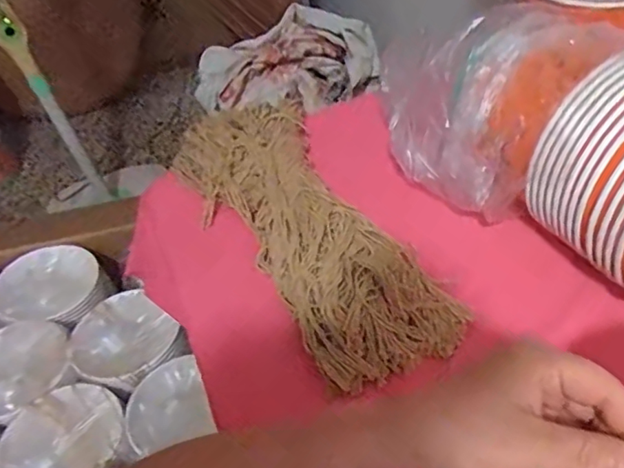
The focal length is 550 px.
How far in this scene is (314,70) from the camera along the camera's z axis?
1145 mm

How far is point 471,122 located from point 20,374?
0.762m

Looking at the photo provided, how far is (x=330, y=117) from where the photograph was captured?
2.300 feet

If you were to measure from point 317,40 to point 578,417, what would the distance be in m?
1.015

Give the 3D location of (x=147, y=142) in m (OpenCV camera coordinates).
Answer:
(-0.590, -0.332, 2.156)

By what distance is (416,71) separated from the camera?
53.8 cm

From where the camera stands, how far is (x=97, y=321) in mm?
906

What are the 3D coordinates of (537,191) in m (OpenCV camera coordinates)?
(0.185, -0.035, 0.431)

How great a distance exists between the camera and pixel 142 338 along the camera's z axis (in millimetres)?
891

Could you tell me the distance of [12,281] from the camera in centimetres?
99.4

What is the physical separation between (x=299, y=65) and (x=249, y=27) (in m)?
1.168

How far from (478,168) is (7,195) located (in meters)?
1.833

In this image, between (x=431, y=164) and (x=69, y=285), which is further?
(x=69, y=285)

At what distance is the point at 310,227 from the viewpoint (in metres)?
0.492

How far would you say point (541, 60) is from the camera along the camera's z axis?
0.453 metres

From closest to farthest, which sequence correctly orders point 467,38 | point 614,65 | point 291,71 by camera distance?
point 614,65
point 467,38
point 291,71

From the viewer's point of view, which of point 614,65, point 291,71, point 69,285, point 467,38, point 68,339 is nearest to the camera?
point 614,65

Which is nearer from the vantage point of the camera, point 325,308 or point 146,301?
point 325,308

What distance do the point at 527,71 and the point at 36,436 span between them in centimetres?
77.2

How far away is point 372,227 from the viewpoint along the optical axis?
50.7 cm

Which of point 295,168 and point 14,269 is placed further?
point 14,269

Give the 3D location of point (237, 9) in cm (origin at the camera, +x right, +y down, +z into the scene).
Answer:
(-26.4, -84.5, 221.0)

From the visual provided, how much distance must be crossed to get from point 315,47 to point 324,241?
2.462ft
